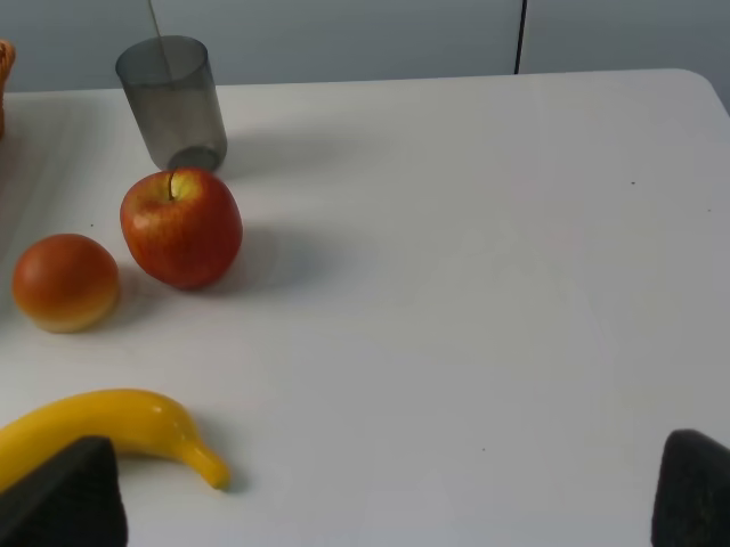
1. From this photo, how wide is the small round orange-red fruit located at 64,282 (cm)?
Around 6.4 centimeters
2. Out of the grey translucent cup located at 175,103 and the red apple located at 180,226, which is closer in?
The red apple
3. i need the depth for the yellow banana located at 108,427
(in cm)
Around 37.6 centimeters
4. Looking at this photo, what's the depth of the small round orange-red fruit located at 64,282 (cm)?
Around 43.1 centimeters
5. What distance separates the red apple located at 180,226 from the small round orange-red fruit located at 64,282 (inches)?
Around 3.1 inches
